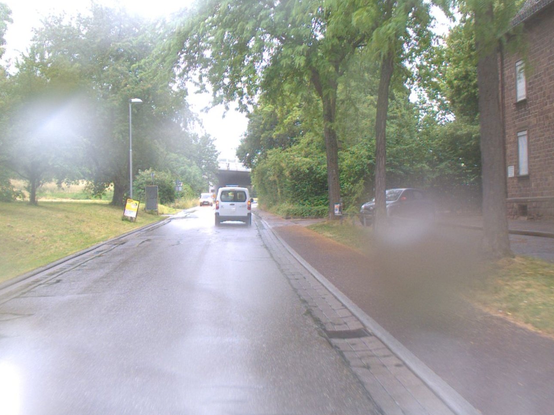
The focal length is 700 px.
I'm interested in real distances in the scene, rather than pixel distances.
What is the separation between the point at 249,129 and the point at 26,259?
41551 mm

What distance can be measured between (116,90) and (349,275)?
130 feet

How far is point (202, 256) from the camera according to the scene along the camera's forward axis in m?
16.3

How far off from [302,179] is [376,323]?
3446 cm

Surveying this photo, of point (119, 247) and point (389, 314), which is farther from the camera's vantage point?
point (119, 247)

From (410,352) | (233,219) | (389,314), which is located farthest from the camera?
(233,219)

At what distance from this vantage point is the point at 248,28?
17.7 m

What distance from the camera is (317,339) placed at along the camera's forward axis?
7397 mm

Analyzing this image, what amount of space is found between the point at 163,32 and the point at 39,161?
955cm

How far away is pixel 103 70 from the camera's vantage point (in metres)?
43.4

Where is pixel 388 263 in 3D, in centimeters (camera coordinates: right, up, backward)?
(221, -107, -1404)

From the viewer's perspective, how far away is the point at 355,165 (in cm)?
4024

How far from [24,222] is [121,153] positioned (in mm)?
20052

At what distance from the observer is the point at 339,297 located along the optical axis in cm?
1011

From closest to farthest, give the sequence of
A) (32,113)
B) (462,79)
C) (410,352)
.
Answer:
(410,352)
(32,113)
(462,79)

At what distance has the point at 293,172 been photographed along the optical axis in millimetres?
42721

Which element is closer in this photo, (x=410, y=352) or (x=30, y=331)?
(x=410, y=352)

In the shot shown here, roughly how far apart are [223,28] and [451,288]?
10667mm

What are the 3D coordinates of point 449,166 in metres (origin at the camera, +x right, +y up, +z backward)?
(9.97, 2.30, -41.00)

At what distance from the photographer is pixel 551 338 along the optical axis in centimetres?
697

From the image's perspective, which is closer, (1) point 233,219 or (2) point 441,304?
(2) point 441,304

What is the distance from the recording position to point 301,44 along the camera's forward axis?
17292 mm

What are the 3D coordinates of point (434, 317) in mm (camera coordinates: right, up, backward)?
(1840, -1226, -8275)
